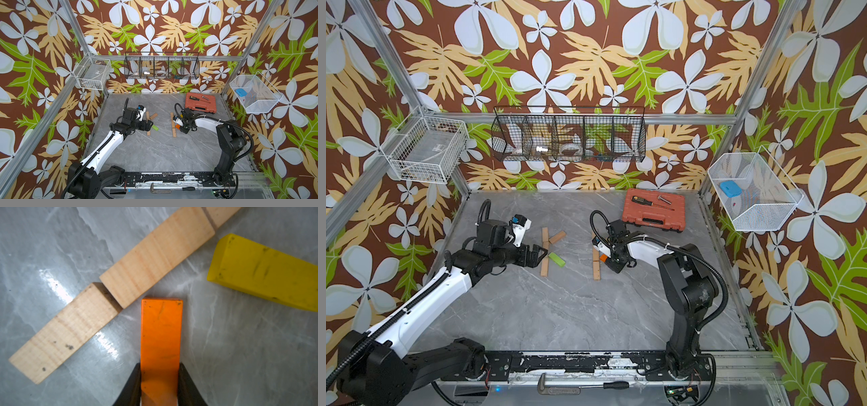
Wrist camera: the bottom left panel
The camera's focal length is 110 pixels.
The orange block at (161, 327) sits 1.6 inches from the gripper's fingertips.
